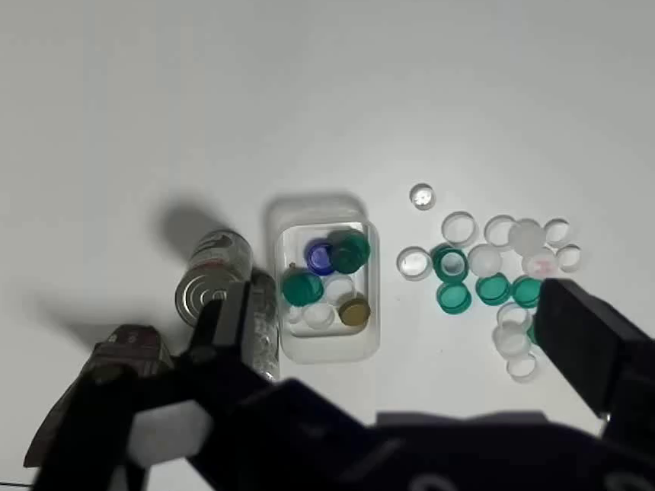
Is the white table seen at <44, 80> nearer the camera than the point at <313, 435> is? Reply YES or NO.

NO.

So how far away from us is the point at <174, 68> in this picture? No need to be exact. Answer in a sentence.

From where the picture was taken, the point at <174, 68> is about 533 millimeters away.

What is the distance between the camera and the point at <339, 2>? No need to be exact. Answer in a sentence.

The point at <339, 2> has a depth from the camera of 523 millimeters.

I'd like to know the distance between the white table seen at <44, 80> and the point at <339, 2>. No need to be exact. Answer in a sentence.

The Euclidean distance from the white table seen at <44, 80> to the point at <339, 2> measures 316 millimeters.

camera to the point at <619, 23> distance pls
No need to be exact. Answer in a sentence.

From where the picture was taken, the point at <619, 23> is about 554 millimeters away.

